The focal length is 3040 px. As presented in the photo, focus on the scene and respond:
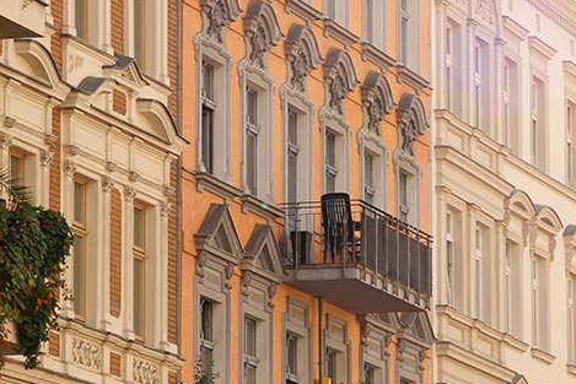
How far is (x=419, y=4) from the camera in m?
51.7

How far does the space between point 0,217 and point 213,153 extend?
11527 millimetres

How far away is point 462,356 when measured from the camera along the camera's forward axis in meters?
51.9

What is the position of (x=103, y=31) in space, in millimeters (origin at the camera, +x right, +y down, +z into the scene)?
(-2379, -2077, 39273)

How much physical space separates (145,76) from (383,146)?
9.70 m

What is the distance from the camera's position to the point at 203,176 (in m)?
42.1

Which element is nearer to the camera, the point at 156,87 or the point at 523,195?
the point at 156,87

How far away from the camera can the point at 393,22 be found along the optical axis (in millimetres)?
50317

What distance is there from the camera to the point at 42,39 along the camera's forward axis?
122 feet

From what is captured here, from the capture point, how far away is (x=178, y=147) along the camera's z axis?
41117 mm

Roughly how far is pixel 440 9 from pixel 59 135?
1579 cm

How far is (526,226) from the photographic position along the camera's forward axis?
55.9 metres

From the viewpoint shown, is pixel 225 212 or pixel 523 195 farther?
pixel 523 195

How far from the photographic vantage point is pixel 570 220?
58.4 meters

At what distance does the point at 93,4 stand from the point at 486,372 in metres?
16.1

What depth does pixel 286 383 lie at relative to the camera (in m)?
45.2

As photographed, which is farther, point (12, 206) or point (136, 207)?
point (136, 207)

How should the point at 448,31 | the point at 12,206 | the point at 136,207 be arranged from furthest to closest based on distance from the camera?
the point at 448,31, the point at 136,207, the point at 12,206

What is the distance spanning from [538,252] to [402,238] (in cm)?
996

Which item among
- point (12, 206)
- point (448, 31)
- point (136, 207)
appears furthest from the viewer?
point (448, 31)

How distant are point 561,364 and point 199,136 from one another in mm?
16710

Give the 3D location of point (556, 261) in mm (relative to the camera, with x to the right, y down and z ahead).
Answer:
(5073, 1320, 57419)

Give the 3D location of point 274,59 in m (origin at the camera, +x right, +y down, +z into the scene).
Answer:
(-0.20, -1.97, 45.14)
